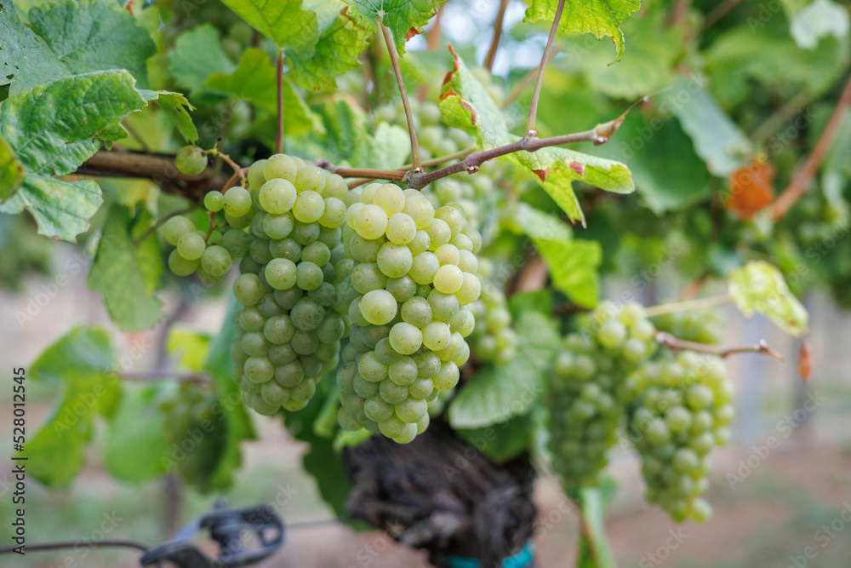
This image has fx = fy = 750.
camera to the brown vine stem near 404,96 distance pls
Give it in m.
approximately 0.320 meters

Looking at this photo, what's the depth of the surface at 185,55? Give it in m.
approximately 0.421 meters

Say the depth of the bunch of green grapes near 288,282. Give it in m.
approximately 0.324 meters

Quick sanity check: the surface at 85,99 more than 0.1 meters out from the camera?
yes

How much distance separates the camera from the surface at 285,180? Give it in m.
approximately 0.321 meters

